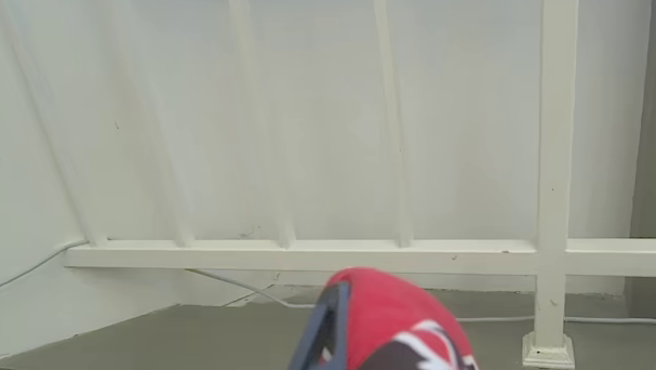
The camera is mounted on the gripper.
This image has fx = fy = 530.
1. How far does the spot at x=583, y=150 lie from the point of view of this shot (inches)? Roughly is fine. Digits only.
34
2. Length of the straight line joining the spot at x=420, y=160 and the spot at x=339, y=210 (inches)? Roughly is fine. Digits only.
8
3. Taking 80 in as the threshold, is the spot at x=96, y=160 beyond it from the camera? Answer yes or no.
no
4. The spot at x=198, y=308: more than 20 in from the lens or not? Answer yes or no.
yes
5. how far between the spot at x=616, y=127 and the spot at x=480, y=56
In inches, please. Roughly is fine. Digits only.
10
6. If you measured straight from the spot at x=198, y=308 to the spot at x=96, y=160 with a ruler, what would you get (inches)? Roughly is fine. Digits only.
14
7. Quick one: depth of the spot at x=339, y=210 (inches)? Roughly is fine. Digits only.
41
